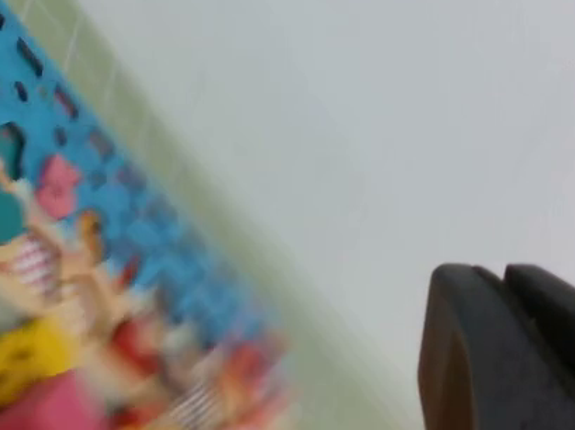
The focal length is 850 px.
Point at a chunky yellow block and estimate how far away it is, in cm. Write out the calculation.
Location: (33, 353)
Edge pixels: (2, 336), (30, 384)
Apparent span = √((30 − 2)² + (384 − 336)²) = 56 px
Physical span ≈ 2.3 cm
Distance = focal length × physical span ÷ apparent span = 850 × 2.3 ÷ 56 = 34.9 cm
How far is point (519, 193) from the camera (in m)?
0.755
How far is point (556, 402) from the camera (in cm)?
7.9
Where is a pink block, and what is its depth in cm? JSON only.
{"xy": [58, 412], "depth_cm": 34.1}
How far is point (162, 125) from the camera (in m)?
0.692
